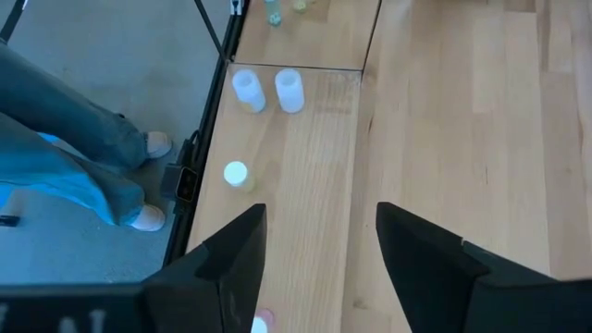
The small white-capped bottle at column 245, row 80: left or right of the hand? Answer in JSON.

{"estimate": "left"}

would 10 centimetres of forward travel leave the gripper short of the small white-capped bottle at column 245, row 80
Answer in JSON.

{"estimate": true}

